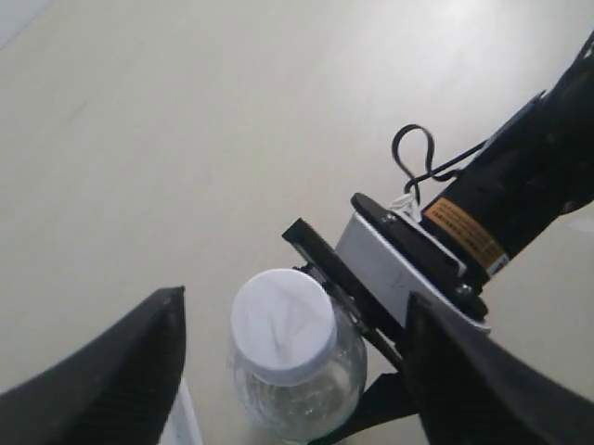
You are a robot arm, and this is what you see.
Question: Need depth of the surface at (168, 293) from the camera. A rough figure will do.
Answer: about 0.11 m

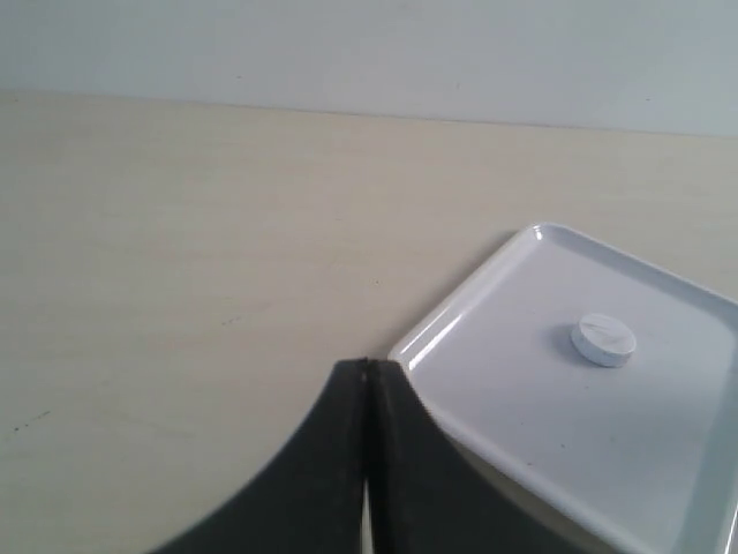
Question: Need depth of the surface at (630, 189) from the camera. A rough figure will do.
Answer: about 0.60 m

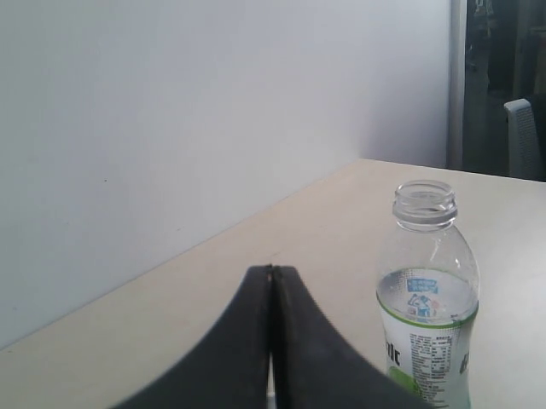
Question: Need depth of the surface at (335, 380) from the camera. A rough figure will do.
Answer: about 0.07 m

